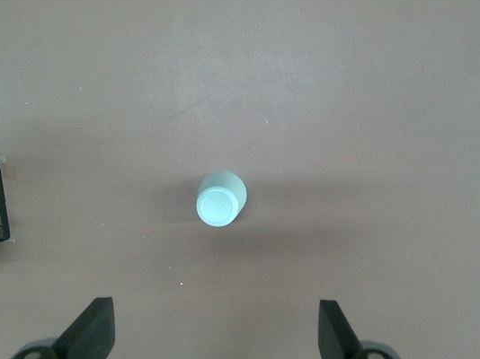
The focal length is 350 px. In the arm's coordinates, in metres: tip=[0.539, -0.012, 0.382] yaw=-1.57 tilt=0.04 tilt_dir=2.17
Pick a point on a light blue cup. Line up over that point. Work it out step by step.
Light blue cup: pixel (221, 197)
Going straight down, the gripper lands at: (242, 187)
Offset right in the picture ≈ -0.026 m
Offset up in the picture ≈ -0.004 m
Picture right, in the arm's axes = (cos(yaw), sin(yaw)) = (cos(-1.57), sin(-1.57)) = (0.001, -1.000)
Picture up, in the arm's axes = (-sin(yaw), cos(yaw)) = (1.000, 0.001)
Move = offset right * picture right + offset up * picture up = -0.026 * (0.001, -1.000) + (-0.004) * (1.000, 0.001) = (-0.004, 0.026) m
Goal = tip + move = (0.539, -0.012) + (-0.004, 0.026) = (0.535, 0.014) m
Distance to move = sqrt((-0.004)^2 + 0.026^2) = 0.026 m
Lined up before moving (within 0.02 m)? 0.026 >= 0.02, so no
